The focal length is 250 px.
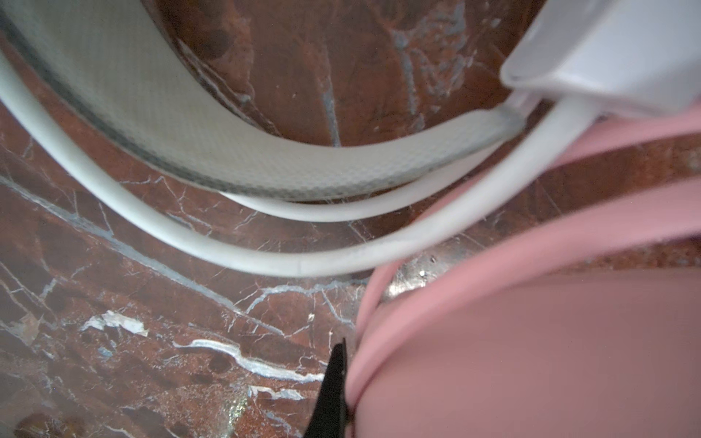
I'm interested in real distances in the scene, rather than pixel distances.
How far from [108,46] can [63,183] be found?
0.335 ft

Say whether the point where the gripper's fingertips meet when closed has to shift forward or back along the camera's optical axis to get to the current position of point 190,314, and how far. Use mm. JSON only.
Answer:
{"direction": "forward", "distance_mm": 49}

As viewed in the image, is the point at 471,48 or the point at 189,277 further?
the point at 189,277

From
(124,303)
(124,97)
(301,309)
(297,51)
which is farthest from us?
(124,303)

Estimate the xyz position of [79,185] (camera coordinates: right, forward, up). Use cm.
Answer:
(-14.2, 12.8, 1.6)

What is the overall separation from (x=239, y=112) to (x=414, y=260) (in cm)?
9.4

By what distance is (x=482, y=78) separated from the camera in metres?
0.08

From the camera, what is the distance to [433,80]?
0.09 metres

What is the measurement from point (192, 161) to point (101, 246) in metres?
0.12

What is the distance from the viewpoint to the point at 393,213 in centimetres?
10.3

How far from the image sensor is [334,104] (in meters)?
0.09

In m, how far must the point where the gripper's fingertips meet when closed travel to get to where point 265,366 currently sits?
0.08

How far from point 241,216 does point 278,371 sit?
0.297 feet

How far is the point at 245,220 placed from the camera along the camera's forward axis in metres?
0.12

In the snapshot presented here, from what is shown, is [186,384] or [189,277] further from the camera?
[186,384]

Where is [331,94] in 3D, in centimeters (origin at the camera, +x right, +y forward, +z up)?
(-0.7, 9.3, 4.4)

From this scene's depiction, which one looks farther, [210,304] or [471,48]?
[210,304]

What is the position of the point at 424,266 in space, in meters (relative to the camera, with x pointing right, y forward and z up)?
(0.033, 0.108, -0.020)

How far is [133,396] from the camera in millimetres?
180

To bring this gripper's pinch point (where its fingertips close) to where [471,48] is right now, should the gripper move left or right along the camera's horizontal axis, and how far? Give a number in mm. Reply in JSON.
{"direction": "right", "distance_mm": 41}

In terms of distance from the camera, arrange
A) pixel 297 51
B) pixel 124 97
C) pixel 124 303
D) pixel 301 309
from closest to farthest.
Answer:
pixel 124 97, pixel 297 51, pixel 301 309, pixel 124 303

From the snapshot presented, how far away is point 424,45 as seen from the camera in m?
0.08

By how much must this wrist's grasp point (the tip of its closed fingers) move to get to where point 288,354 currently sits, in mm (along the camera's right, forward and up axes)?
(-33, 45, -21)

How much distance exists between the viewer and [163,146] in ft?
0.23

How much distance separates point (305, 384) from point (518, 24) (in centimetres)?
18.1

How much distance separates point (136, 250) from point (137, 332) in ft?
0.19

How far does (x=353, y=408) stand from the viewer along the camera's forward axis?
64 mm
